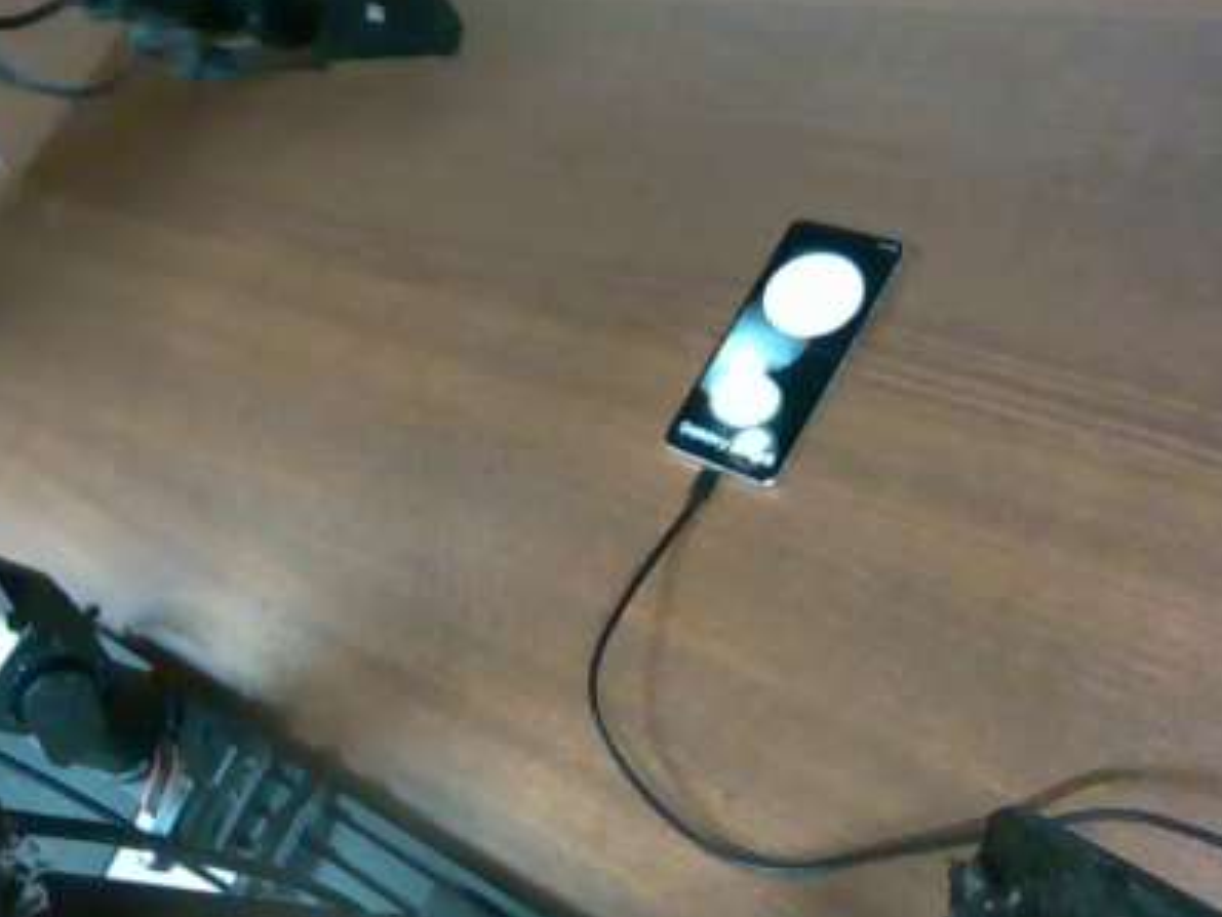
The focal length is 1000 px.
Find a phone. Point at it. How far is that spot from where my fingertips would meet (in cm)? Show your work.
Where the fingertips would meet: at (497, 849), depth ~ 9.5 cm
Phone: at (820, 287), depth ~ 58.5 cm
Forward = object depth - fingertip depth = 58.5 - 9.5 = 49.0 cm
Right of the fingertips ~ 18.8 cm
Down from the fingertips ~ -14.9 cm
Distance = sqrt(forward**2 + right**2 + down**2) = sqrt(49.0**2 + 18.8**2 + (-14.9)**2) = 54.6 cm
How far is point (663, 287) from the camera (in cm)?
63.4
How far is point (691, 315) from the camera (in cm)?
61.6
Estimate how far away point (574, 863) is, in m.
0.501
